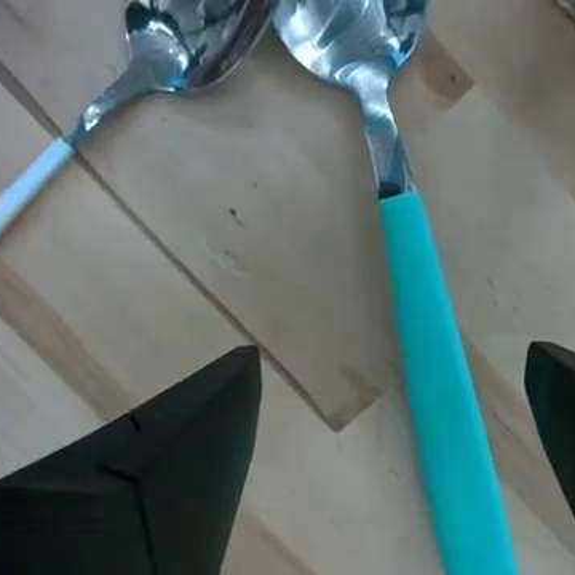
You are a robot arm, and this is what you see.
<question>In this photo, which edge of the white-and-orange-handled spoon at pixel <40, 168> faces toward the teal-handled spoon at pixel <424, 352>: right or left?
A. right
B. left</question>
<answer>A. right</answer>
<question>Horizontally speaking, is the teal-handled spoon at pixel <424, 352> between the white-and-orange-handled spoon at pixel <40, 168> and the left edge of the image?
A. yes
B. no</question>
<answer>B. no</answer>
